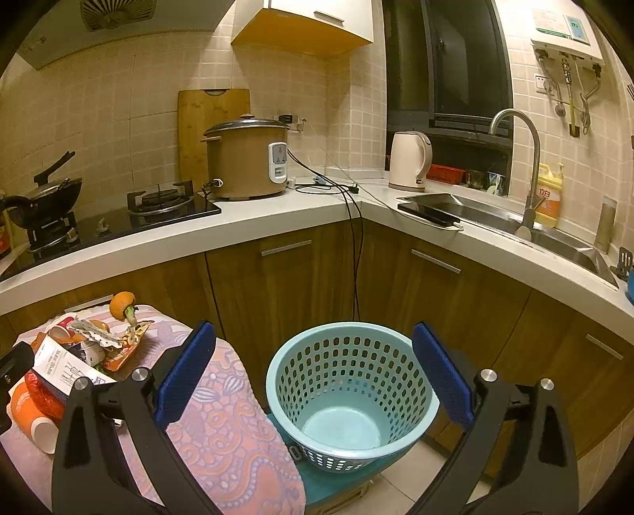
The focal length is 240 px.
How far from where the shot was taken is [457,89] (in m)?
0.812

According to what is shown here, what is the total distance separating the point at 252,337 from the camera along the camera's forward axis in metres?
0.649

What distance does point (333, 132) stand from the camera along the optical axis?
3.747 ft

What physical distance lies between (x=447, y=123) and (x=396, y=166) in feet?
1.350

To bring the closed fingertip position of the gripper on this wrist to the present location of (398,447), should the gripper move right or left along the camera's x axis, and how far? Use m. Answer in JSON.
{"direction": "right", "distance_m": 0.100}

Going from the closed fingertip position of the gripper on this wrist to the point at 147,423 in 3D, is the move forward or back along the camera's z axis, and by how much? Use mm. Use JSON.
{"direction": "back", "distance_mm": 87}

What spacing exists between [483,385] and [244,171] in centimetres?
69.1

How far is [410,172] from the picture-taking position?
0.862 metres

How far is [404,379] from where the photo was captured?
0.399 metres

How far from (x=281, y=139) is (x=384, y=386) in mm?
697

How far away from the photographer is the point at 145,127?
68.7 centimetres

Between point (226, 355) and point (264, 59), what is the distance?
1195 millimetres

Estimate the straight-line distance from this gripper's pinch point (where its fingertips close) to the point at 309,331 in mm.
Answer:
319

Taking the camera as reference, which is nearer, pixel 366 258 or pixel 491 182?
pixel 366 258

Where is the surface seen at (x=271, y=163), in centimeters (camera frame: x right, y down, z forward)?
(-12.7, -26.7, 64.9)

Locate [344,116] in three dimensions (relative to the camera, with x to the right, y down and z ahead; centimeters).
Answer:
(13.9, -69.1, 105.4)

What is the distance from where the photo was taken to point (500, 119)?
487mm

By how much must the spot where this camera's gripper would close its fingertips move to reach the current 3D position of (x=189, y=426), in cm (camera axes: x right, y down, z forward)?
(-14.5, 15.6, 6.9)

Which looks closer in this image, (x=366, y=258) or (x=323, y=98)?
(x=366, y=258)

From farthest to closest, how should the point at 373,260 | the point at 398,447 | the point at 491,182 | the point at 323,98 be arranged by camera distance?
the point at 323,98, the point at 491,182, the point at 373,260, the point at 398,447

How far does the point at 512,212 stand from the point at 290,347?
2.991 ft

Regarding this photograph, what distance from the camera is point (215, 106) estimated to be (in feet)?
2.649

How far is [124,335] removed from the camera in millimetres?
284

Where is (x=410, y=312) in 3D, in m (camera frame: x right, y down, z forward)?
(0.268, 0.157, 0.645)

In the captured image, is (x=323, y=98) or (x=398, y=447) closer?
(x=398, y=447)

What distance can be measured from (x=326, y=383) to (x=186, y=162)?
900 mm

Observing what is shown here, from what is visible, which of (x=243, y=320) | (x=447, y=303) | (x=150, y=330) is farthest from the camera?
(x=243, y=320)
